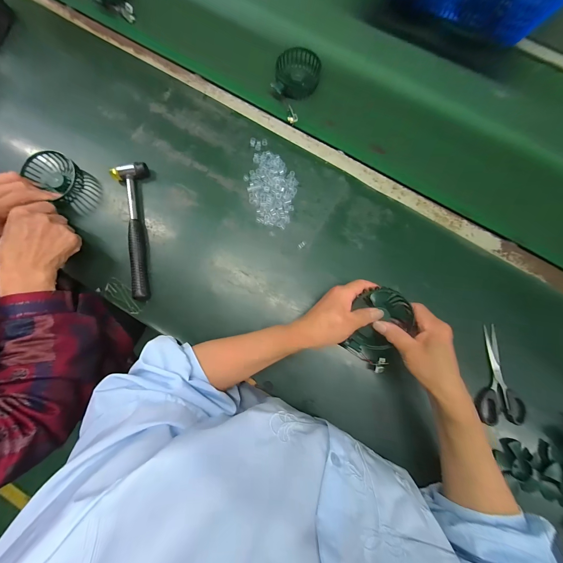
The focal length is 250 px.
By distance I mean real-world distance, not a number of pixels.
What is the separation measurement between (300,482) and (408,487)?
15.1 cm

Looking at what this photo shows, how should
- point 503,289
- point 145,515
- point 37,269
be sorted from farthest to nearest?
1. point 503,289
2. point 37,269
3. point 145,515

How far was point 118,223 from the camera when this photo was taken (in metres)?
0.45

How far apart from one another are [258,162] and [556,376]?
0.61 meters

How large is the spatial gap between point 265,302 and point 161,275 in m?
0.18

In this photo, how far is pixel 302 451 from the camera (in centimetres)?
25.8

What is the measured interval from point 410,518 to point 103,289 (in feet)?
1.68

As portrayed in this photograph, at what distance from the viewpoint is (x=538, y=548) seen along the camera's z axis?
251 mm

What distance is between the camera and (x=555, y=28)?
0.73 m

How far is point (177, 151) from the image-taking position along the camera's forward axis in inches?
18.23

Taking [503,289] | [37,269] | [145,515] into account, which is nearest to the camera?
[145,515]

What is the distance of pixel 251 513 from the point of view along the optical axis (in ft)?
0.64

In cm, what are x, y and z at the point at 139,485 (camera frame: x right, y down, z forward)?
(-9.8, 14.1, 17.1)

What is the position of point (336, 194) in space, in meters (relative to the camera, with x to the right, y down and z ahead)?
(0.101, -0.160, 0.453)

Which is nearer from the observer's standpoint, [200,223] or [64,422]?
[64,422]

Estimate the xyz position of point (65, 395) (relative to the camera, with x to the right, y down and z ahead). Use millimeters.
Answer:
(-281, 148, 321)

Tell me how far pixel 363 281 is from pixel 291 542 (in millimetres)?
281

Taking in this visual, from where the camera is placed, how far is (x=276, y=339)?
1.147 ft

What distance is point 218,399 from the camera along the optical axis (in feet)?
1.10

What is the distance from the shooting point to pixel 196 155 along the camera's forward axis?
0.46m

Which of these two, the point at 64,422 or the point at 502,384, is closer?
the point at 64,422

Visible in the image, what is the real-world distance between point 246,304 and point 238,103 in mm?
390

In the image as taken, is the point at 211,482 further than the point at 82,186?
No
